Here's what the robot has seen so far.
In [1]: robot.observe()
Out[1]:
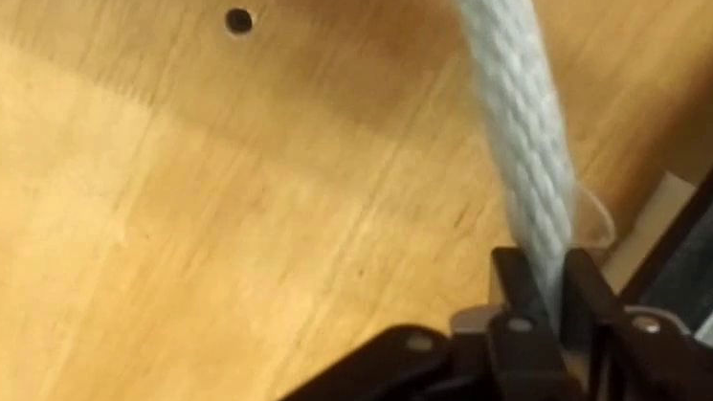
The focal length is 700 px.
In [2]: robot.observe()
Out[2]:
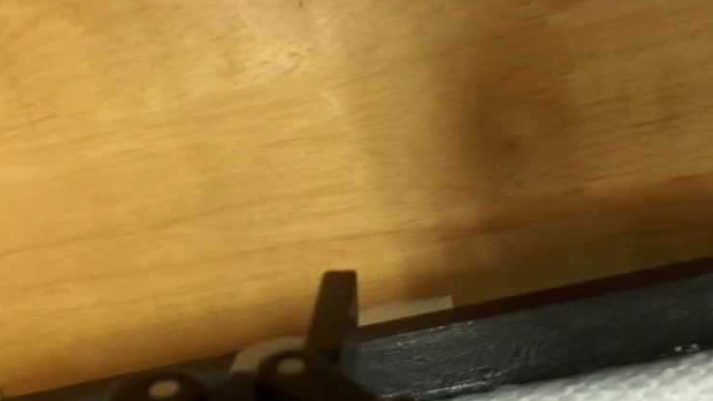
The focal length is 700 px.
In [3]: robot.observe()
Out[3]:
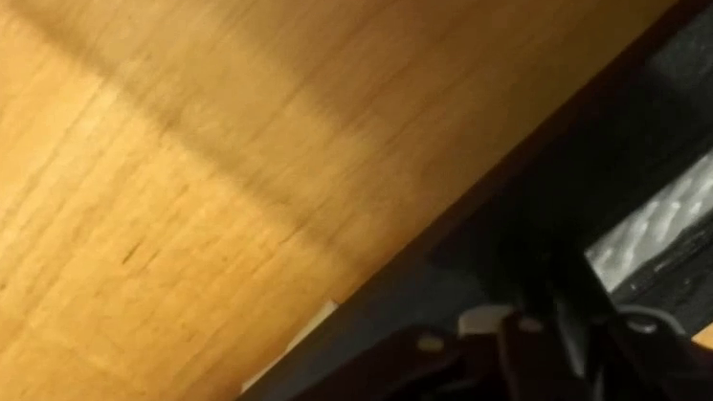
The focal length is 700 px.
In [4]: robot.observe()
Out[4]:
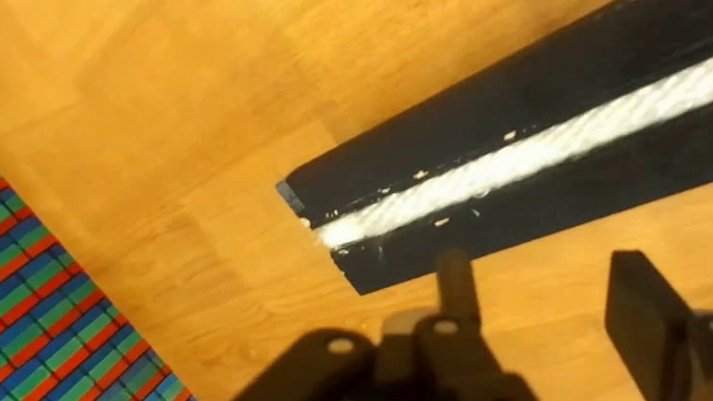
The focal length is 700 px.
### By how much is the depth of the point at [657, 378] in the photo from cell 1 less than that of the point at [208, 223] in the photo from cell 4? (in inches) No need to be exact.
14 in

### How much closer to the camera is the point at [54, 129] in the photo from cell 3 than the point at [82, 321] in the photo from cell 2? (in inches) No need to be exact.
4 in

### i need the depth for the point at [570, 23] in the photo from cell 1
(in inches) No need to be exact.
10 in

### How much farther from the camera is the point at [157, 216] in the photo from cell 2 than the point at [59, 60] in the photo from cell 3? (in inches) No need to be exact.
3 in

